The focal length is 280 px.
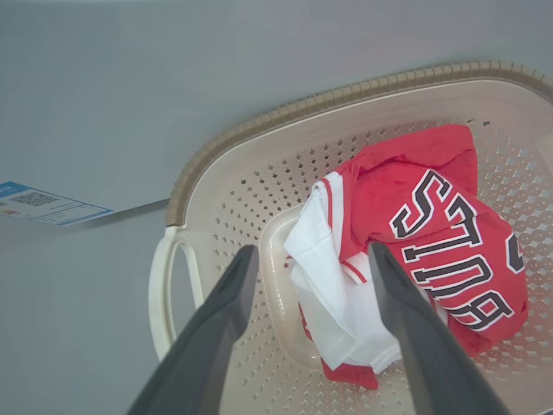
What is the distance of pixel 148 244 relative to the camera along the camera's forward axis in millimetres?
275

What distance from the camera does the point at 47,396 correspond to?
0.808 ft

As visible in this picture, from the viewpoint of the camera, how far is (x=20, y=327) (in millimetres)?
259

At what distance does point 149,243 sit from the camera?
0.28 m

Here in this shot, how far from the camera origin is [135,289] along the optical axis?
27.3 cm

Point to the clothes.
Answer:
(431, 230)

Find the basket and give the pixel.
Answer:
(345, 95)

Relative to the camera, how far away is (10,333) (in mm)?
257
